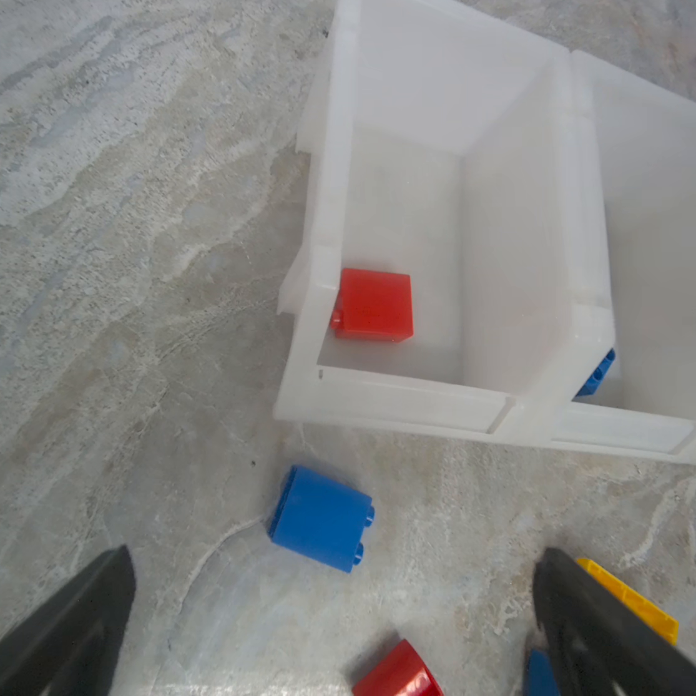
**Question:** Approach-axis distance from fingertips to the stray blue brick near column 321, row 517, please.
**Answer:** ~6.6 cm

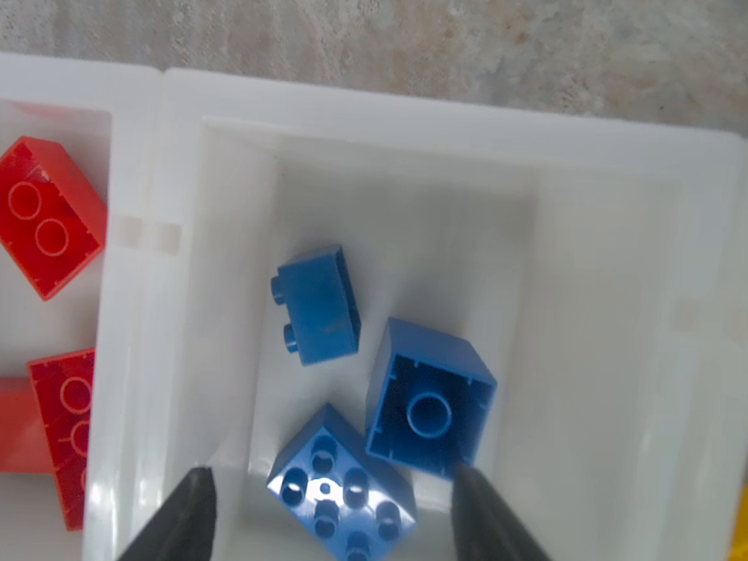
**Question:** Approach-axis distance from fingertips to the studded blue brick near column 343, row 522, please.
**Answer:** ~3.8 cm

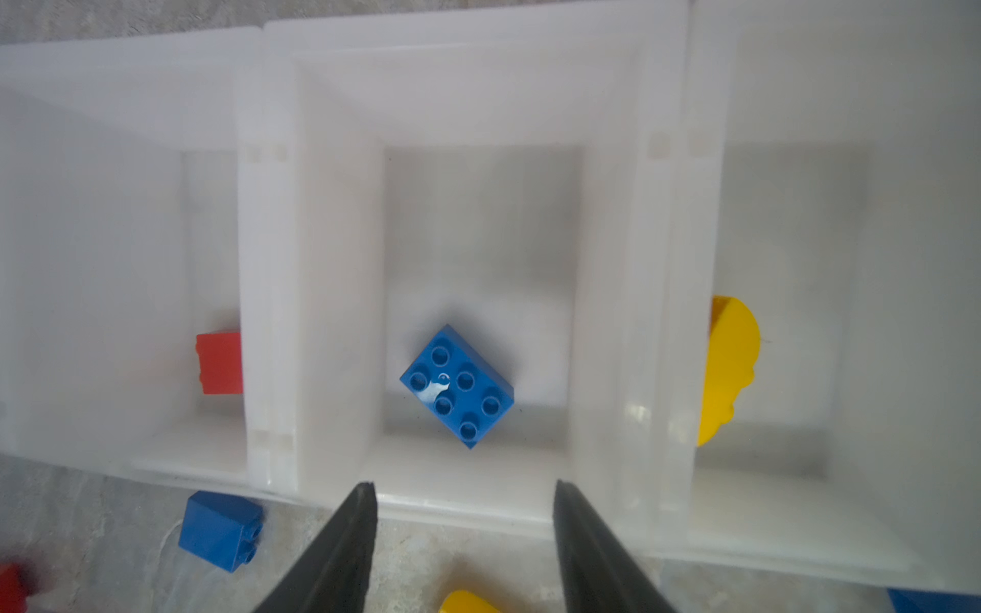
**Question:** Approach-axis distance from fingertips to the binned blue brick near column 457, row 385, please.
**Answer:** ~6.7 cm

